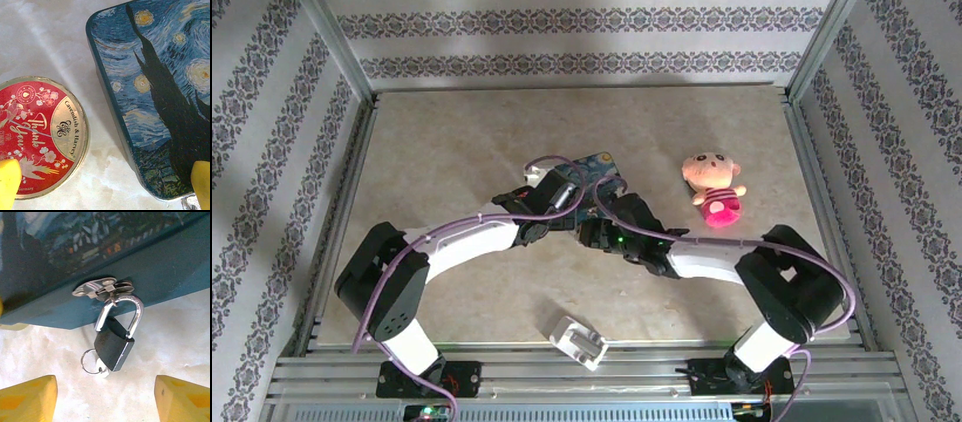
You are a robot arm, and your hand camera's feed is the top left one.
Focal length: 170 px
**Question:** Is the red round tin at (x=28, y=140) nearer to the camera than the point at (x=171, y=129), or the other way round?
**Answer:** The point at (x=171, y=129).

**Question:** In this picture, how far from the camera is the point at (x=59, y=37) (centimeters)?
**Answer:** 20.1 cm.

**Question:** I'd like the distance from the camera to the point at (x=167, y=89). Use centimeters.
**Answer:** 10.4 cm.

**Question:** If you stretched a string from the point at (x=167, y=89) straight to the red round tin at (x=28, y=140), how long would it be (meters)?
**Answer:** 0.110 m.

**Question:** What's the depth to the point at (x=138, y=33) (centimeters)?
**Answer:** 10.9 cm.

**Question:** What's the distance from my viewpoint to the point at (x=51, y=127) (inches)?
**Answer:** 5.5 in.

